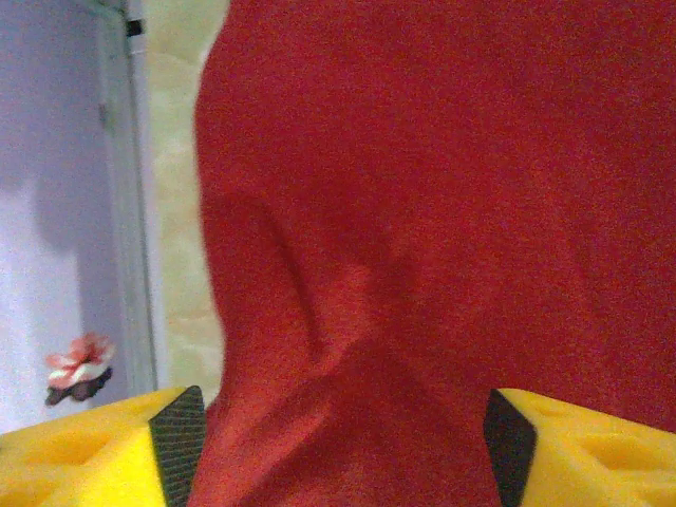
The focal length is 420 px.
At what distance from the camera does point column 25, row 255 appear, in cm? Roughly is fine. 21 cm, roughly.
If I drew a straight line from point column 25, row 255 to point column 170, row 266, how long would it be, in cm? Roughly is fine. Roughly 7 cm in a straight line.
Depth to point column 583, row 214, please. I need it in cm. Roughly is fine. Somewhere near 14 cm.
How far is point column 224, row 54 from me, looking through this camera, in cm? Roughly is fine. Somewhere near 16 cm.
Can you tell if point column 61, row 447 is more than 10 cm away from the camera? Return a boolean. False
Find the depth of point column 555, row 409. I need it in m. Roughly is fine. That's 0.08 m.
